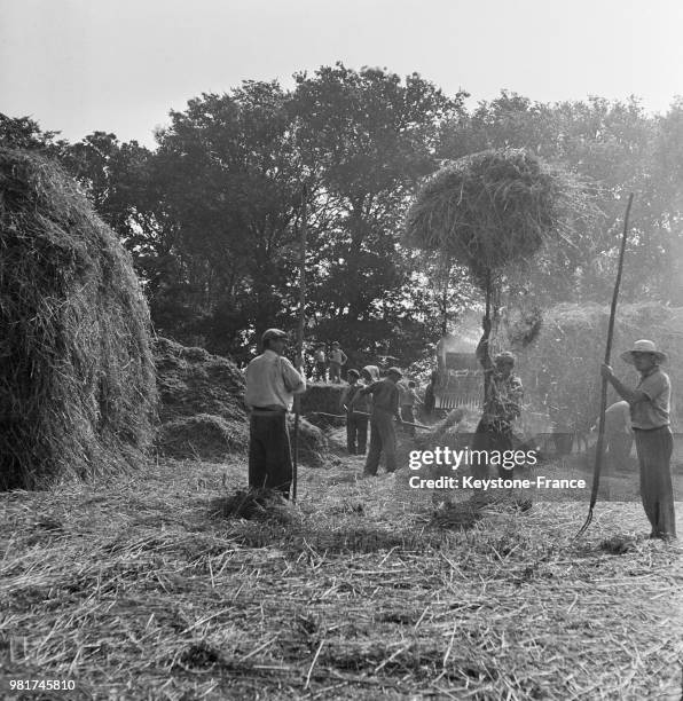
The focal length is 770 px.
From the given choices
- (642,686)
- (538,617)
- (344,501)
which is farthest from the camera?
(344,501)

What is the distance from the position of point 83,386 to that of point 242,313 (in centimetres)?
2078

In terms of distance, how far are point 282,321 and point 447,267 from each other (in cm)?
2057

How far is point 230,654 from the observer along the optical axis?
11.4 feet

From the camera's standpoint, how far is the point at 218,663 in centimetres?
338

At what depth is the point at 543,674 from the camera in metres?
3.35

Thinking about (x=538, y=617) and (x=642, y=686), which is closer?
(x=642, y=686)

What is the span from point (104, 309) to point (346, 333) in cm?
1985

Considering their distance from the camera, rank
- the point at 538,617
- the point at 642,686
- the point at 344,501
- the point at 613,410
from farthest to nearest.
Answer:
1. the point at 613,410
2. the point at 344,501
3. the point at 538,617
4. the point at 642,686

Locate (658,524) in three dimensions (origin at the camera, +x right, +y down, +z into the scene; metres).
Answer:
(2.62, 1.44, 6.39)

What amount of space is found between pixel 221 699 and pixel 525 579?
8.05 ft

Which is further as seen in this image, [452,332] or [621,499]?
[452,332]

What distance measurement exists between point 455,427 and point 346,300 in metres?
17.3

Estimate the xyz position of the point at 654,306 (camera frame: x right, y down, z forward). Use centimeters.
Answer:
(550, -77, 1355)

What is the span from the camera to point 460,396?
17266mm

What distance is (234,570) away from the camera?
16.3ft

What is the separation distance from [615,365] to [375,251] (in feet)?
59.6

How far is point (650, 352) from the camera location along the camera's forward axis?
258 inches

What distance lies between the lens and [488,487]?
327 inches

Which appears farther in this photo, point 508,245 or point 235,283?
point 235,283

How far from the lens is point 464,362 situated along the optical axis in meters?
18.1

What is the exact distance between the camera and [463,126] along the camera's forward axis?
29.8m

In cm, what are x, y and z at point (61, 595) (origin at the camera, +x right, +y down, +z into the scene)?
(-156, 136, 431)
